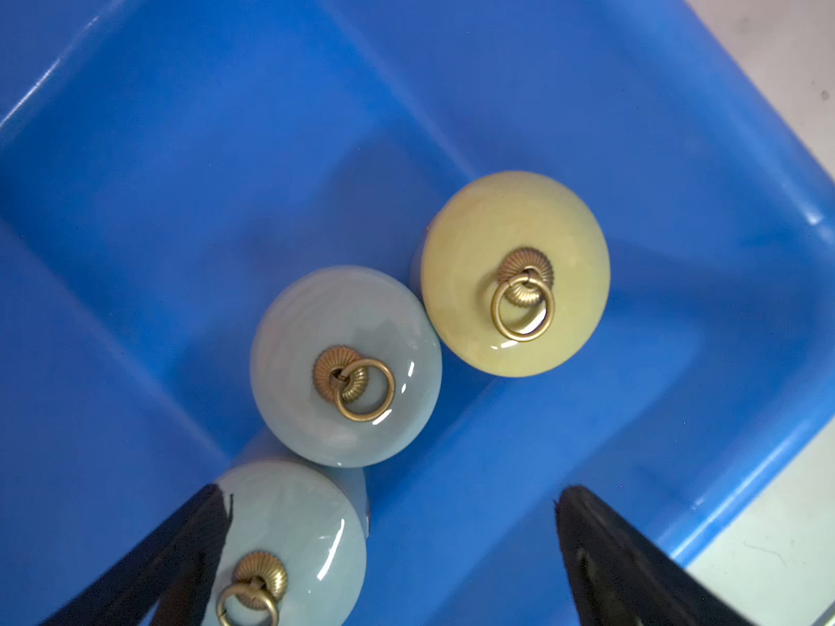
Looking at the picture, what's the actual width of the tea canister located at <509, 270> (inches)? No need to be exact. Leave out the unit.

3

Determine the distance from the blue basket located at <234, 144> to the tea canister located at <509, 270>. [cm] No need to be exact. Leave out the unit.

19

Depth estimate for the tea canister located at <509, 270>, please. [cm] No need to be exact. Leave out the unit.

14

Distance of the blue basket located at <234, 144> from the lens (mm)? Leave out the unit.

226

